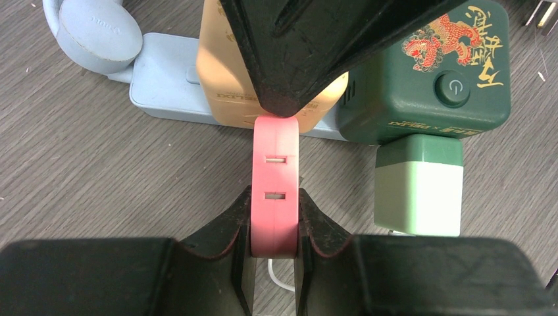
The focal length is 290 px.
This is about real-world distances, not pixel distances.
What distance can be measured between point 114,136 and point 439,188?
18.0 cm

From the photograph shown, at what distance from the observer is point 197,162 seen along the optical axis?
178 millimetres

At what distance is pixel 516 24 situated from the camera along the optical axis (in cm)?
22.4

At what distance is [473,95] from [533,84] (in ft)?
0.55

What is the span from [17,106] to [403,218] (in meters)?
0.22

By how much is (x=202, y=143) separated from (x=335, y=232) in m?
0.12

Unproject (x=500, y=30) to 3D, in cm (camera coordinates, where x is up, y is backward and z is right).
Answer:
(5.3, -11.6, 9.2)

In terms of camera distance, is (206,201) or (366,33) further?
(206,201)

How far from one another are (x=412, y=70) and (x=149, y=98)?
0.13 m

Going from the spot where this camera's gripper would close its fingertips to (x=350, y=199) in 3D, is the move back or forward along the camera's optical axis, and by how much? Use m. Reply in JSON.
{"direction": "forward", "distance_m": 0.038}

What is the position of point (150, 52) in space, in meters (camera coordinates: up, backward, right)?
(0.059, -0.155, -0.070)

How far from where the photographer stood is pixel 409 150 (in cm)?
12.6

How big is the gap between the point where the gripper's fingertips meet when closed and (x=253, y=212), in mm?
53

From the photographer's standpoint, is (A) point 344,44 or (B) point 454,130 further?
(B) point 454,130

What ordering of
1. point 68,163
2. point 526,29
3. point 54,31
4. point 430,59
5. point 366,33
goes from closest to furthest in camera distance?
1. point 366,33
2. point 430,59
3. point 54,31
4. point 68,163
5. point 526,29

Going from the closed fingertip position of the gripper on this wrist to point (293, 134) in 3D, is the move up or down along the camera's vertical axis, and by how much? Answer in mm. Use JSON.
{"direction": "up", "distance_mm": 27}

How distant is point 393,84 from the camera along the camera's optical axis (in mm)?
107

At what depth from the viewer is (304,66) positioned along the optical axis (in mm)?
81

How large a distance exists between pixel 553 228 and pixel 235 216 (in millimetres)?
241

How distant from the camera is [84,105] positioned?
17.3 centimetres

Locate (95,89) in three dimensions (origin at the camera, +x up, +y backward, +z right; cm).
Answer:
(4.4, -17.5, -11.4)

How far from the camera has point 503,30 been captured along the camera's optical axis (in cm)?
11.7

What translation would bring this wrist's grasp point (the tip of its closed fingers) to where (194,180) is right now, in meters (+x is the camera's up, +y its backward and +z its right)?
(0.005, -0.027, -0.050)

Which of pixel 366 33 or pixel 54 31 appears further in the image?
pixel 54 31

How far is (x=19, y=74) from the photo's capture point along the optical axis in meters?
0.17

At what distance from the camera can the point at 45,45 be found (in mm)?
174

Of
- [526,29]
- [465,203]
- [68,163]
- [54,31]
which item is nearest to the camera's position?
[54,31]
